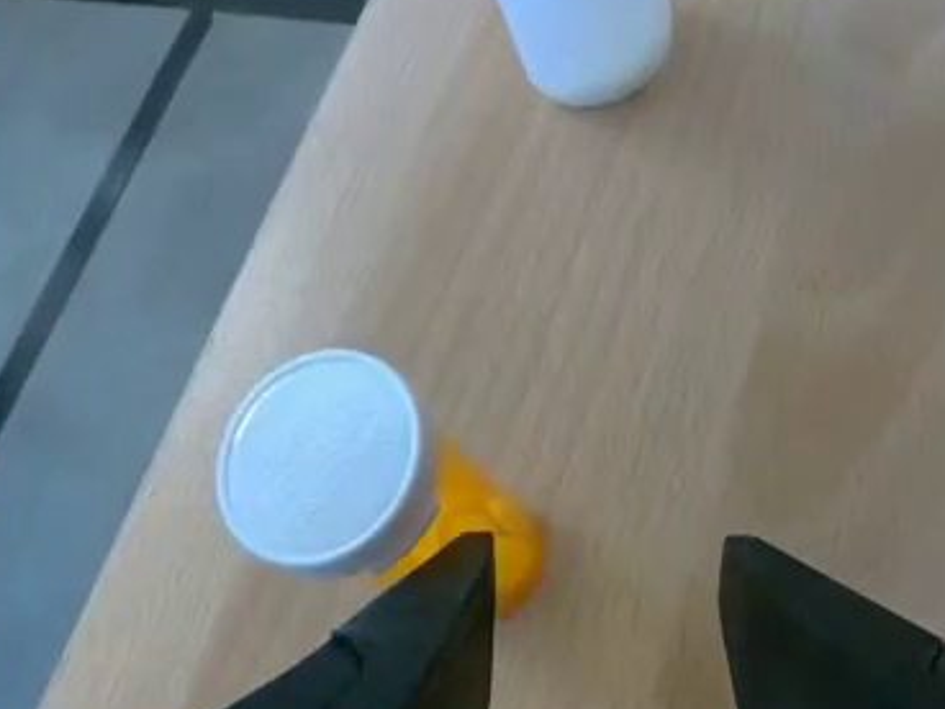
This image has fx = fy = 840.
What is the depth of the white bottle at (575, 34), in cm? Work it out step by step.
Real size ≈ 3.2 cm
Endpoints: (509, 34), (671, 34)
Size in pixels = 671 − 509 = 162 px
Distance = focal length × real size / size in pixels = 840 × 3.2 / 162 = 16.6 cm
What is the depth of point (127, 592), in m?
0.167
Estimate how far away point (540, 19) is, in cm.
15.7
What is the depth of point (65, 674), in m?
0.165
